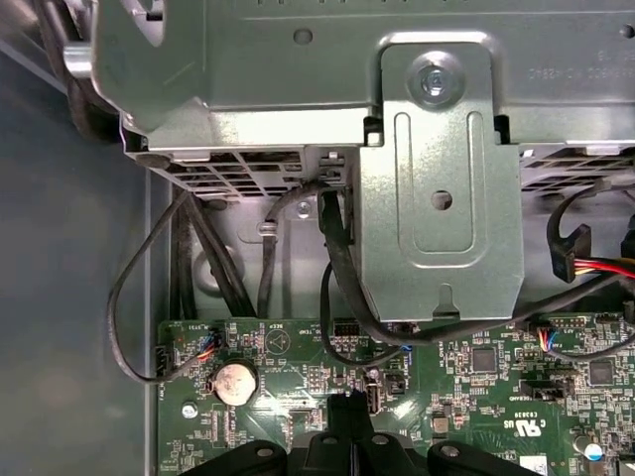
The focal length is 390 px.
> Tell me the distance between the camera and the spot at [217, 108]. Round it. Answer in a sentence.
The spot at [217, 108] sits 12 centimeters from the camera.
> Check the photo: how much farther is the spot at [291, 427] than the spot at [228, 24]? Round it. Answer in a sentence.
The extra depth of the spot at [291, 427] over the spot at [228, 24] is 7 centimeters.
> Tell me how far into the scene the spot at [515, 403] sits, measured from the camera. Round it. Answer in a sentence.
The depth of the spot at [515, 403] is 19 centimeters.
> Does the spot at [211, 333] appear closer to the camera than the spot at [212, 112] in this picture? Reply YES or NO.
NO
> Is the gap between the camera and the spot at [484, 355] smaller than 30 centimeters? Reply YES or NO.
YES
